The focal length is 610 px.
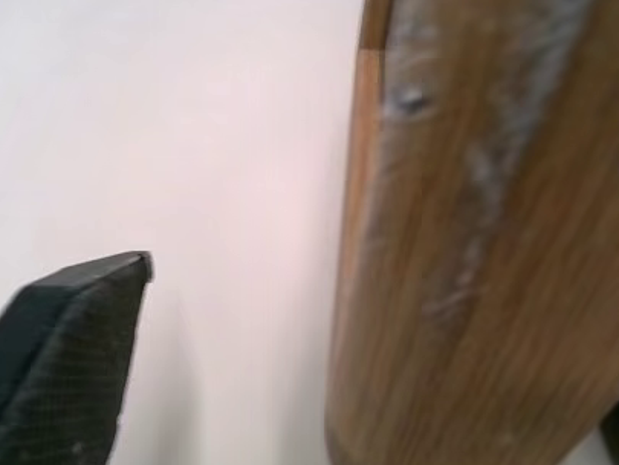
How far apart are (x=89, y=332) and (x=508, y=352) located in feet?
0.157

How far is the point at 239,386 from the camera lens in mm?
104

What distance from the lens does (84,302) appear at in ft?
0.234

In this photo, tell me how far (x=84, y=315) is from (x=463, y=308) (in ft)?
0.146

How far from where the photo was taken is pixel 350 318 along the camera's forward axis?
0.062 metres

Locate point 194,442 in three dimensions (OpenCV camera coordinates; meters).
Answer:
(-0.019, 0.035, 0.098)

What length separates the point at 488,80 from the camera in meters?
0.042

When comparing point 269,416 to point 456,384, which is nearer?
point 456,384

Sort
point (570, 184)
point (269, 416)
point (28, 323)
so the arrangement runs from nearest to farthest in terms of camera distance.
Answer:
point (570, 184) → point (28, 323) → point (269, 416)

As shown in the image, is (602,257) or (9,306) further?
(9,306)

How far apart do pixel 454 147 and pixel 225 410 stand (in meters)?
0.071

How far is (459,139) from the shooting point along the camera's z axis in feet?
0.150

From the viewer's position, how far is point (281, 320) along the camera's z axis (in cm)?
11.2

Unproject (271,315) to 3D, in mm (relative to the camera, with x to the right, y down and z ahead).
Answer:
(-7, 16, 113)

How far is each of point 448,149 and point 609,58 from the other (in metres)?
0.013

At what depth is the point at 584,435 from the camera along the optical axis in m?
0.063

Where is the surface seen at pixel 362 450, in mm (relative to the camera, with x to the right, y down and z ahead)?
(6, 26, 70)

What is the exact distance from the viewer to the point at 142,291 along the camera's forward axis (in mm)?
90

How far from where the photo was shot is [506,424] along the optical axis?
0.061 metres

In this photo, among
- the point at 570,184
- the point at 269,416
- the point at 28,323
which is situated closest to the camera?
the point at 570,184

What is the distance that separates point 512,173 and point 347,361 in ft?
0.096

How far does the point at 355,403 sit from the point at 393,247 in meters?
0.023

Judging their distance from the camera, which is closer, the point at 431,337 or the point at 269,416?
the point at 431,337
